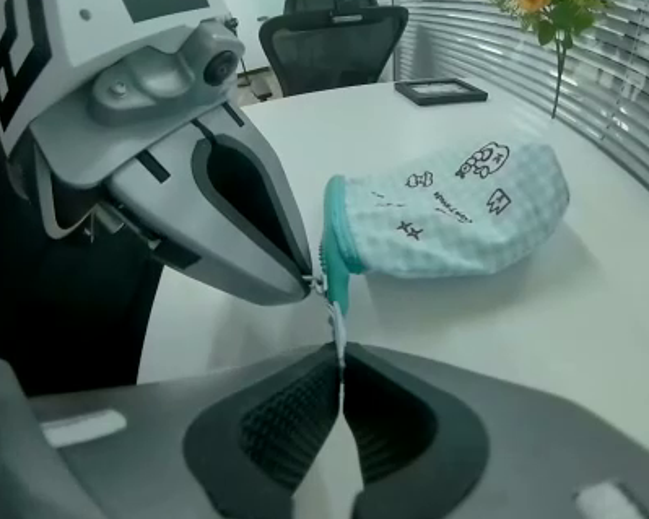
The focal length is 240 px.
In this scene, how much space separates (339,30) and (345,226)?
2.886 ft

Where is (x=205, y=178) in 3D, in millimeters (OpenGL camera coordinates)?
(-53, 35, -101)

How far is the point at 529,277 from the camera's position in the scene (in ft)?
0.557

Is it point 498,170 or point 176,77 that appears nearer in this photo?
point 176,77

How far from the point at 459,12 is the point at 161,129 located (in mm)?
871

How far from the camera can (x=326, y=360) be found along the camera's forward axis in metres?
0.100

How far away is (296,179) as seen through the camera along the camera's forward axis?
0.959ft

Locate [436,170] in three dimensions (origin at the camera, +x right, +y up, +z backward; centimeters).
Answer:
(9.8, 7.6, -19.2)

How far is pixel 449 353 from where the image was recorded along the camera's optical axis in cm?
15.3

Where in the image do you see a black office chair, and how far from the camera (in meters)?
[334, 17], 0.565 meters

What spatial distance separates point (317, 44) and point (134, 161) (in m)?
0.923

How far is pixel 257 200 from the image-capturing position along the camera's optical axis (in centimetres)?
13.7

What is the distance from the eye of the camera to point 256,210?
0.140 metres

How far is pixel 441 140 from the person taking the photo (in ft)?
1.004

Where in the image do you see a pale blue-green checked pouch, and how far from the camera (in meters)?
[462, 220], 0.165 meters

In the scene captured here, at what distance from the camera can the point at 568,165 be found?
9.57 inches

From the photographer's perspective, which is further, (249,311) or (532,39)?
(532,39)

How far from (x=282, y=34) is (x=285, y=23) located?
0.144ft

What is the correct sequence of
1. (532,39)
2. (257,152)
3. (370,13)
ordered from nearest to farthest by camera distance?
(257,152)
(532,39)
(370,13)
